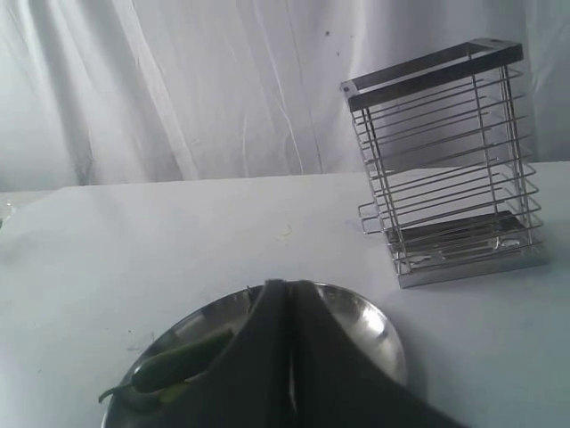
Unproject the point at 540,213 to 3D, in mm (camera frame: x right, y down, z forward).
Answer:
(306, 21, 530)

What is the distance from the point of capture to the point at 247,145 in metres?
1.010

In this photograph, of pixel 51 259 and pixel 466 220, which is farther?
pixel 51 259

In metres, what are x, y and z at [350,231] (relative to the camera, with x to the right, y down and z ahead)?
(0.093, 0.050, 0.613)

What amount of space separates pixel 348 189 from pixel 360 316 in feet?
1.148

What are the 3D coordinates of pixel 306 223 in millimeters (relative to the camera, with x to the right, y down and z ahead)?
(35, 42, 674)

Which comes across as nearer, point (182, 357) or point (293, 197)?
point (182, 357)

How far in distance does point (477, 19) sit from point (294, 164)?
0.443 metres

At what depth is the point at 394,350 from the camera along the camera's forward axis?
383 millimetres

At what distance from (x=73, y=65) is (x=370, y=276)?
0.966m

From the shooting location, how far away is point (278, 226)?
69.4 centimetres

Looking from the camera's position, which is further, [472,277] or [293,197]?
[293,197]

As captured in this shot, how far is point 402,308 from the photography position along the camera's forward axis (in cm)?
43.5

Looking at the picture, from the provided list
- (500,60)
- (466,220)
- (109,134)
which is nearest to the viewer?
(500,60)

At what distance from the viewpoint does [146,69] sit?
1035 mm

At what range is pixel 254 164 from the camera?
102.1 centimetres

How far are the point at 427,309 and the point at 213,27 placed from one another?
741mm

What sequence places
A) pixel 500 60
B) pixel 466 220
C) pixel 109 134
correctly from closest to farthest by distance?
pixel 500 60
pixel 466 220
pixel 109 134

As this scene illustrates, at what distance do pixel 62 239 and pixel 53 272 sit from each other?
0.174m

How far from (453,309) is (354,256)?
0.154m

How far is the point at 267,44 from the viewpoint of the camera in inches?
35.35

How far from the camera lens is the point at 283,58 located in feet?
2.942

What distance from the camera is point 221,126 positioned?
1.020 metres
